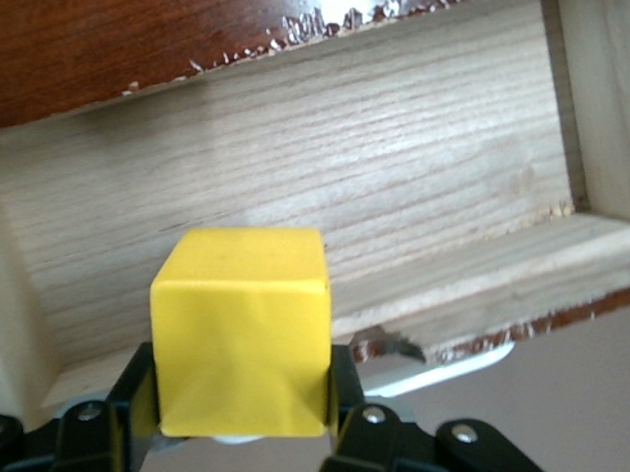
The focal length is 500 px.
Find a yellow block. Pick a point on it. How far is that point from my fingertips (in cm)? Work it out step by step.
Where the fingertips would meet: at (248, 372), depth ≈ 16.4 cm
Yellow block: at (238, 331), depth ≈ 13.9 cm
Forward = object depth − fingertip depth = 13.9 − 16.4 = -2.5 cm
Right of the fingertips ≈ -0.1 cm
Down from the fingertips ≈ -2.1 cm
Straight-line distance = √(forward² + right² + down²) = √((-2.5)² + (-0.1)² + (-2.1)²) = 3.3 cm
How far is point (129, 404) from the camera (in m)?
0.12
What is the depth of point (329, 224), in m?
0.26
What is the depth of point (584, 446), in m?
0.44
